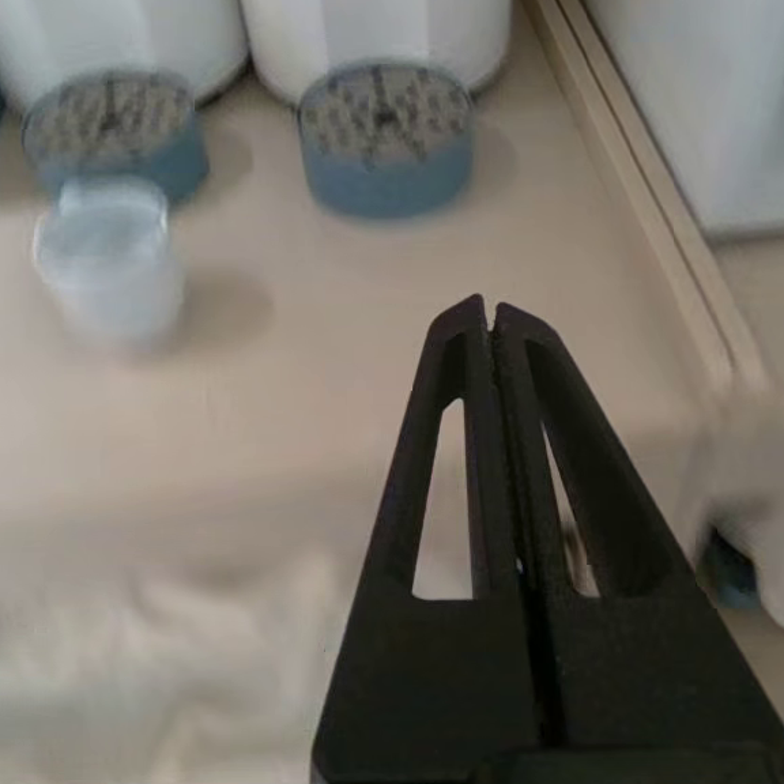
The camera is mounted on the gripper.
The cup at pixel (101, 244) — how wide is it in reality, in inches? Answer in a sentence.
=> It's about 2.9 inches across.
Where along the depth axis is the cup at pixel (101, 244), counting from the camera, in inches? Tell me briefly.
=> About 20.2 inches from the camera.
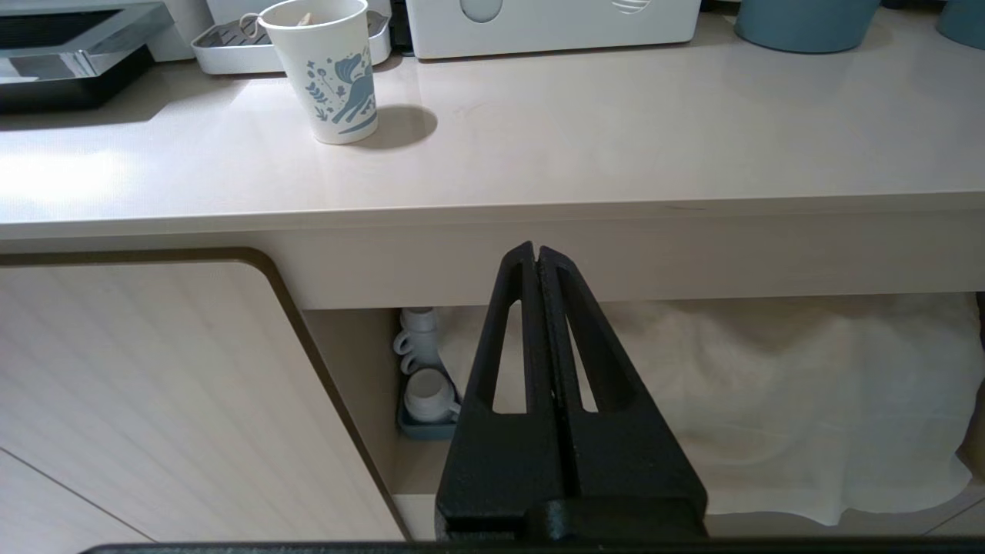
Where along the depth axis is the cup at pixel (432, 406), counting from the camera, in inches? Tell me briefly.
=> About 27.6 inches from the camera.
